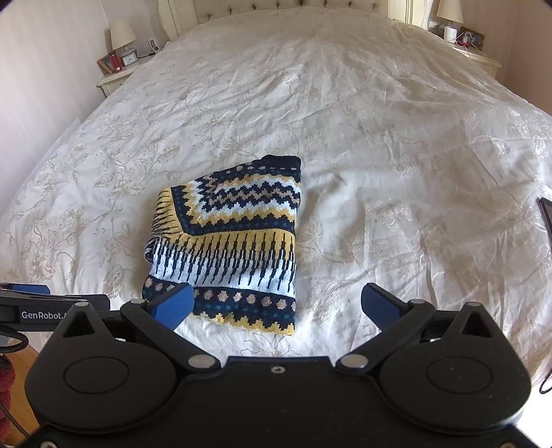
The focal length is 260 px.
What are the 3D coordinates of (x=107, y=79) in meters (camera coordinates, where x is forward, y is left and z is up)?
(1.411, 1.281, 1.097)

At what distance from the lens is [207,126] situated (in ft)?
1.897

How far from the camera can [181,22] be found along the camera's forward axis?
1364 millimetres

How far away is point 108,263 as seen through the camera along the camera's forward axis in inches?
14.39

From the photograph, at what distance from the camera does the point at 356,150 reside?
461 mm

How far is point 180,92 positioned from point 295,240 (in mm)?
691

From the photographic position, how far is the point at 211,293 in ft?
0.941

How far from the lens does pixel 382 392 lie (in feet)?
0.144

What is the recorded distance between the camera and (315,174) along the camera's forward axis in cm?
44.2

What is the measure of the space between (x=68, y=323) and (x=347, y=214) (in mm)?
368

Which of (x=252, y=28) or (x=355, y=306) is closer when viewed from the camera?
(x=355, y=306)

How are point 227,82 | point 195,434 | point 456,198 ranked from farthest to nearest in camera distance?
1. point 227,82
2. point 456,198
3. point 195,434

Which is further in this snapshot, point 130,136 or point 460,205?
point 130,136

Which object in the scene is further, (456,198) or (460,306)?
(456,198)

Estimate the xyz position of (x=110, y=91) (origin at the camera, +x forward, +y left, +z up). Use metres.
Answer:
(1.527, 1.309, 1.041)

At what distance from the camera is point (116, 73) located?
1402 millimetres

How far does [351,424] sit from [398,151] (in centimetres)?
47.9

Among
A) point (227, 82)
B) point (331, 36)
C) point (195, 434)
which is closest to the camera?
point (195, 434)

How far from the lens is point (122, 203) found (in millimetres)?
462

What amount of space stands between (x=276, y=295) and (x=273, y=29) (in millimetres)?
1372

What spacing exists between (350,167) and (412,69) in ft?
2.070

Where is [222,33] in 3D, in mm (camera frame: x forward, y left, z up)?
(1144, 309, 1078)

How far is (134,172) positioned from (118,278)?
0.276m
